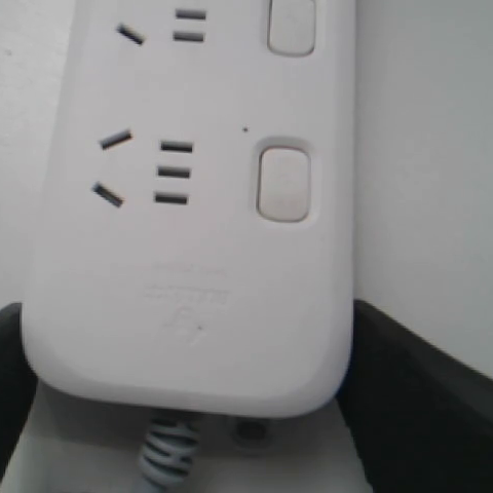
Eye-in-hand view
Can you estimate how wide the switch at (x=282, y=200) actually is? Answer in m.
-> 0.012 metres
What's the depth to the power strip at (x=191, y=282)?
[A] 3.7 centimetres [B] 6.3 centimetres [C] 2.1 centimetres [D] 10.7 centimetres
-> D
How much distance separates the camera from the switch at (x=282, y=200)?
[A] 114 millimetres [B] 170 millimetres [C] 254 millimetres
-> A
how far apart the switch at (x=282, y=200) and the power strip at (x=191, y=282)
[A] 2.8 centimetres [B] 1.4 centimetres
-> A
